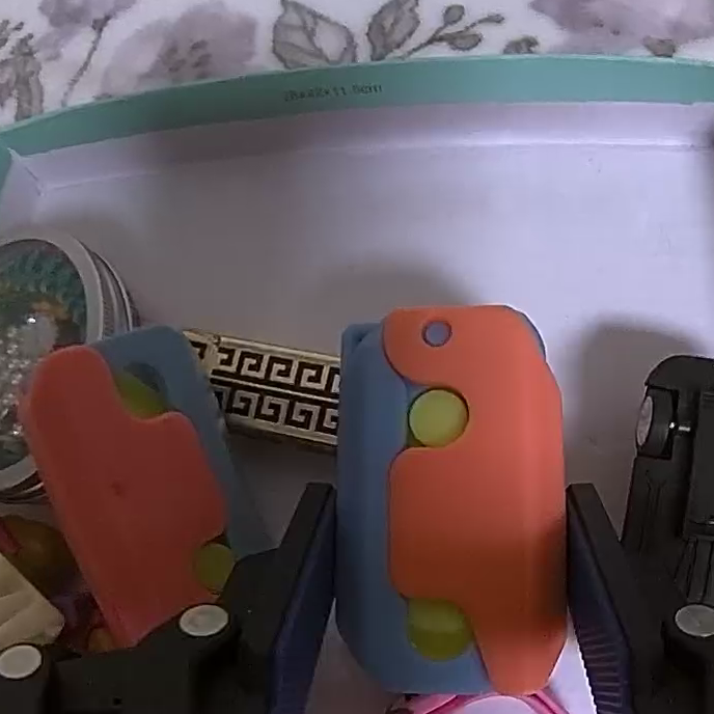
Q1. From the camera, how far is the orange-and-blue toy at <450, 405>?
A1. 11.1 cm.

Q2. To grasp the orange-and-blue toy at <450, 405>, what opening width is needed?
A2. 3.9 cm.

